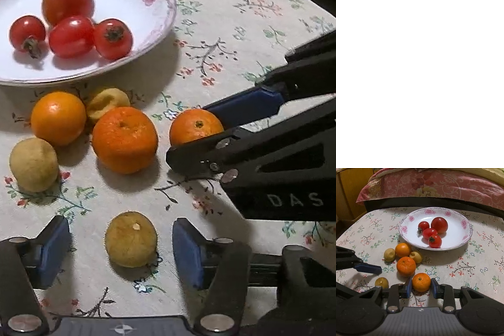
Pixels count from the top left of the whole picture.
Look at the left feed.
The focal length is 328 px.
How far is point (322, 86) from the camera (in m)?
0.140
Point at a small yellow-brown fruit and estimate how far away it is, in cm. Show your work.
Pixel: (131, 239)
Edges: (131, 211), (131, 268)
Apparent size = 268 − 211 = 57 px
Actual size ≈ 2.7 cm
Depth = focal length × actual size ÷ apparent size = 328 × 2.7 ÷ 57 = 15.5 cm
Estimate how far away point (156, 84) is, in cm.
22.8
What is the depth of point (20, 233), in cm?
16.6
